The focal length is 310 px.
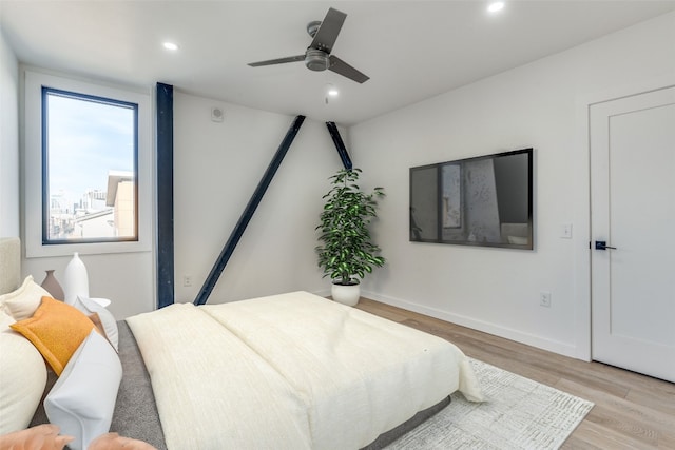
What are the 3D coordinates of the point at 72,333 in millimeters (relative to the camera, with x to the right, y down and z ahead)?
(-1073, 439, 1260)

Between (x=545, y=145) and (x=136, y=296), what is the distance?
4.27 metres

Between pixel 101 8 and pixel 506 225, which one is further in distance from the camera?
pixel 506 225

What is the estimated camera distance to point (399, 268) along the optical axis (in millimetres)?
4137

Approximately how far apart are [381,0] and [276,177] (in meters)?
2.56

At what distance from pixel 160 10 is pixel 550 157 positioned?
10.6 feet

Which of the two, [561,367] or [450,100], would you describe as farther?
[450,100]

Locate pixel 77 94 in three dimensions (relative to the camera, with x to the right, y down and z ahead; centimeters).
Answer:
(-254, -128, 304)

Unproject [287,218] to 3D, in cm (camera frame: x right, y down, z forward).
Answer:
(-69, -9, 428)

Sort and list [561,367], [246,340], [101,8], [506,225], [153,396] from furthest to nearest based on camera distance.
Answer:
[506,225], [561,367], [101,8], [246,340], [153,396]

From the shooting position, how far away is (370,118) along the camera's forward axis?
4445 mm

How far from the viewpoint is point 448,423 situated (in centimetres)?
174

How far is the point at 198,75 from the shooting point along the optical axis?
9.95 feet

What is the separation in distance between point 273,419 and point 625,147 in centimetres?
300

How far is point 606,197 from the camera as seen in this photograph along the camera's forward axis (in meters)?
2.45

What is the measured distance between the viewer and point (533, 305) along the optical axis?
2859 mm

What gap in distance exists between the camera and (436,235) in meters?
3.65

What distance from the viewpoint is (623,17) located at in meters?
2.21

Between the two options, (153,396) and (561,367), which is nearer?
(153,396)

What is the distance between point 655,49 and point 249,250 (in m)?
4.12

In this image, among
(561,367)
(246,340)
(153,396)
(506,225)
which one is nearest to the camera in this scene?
(153,396)

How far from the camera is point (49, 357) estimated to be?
3.72ft

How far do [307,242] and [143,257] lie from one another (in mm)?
2001
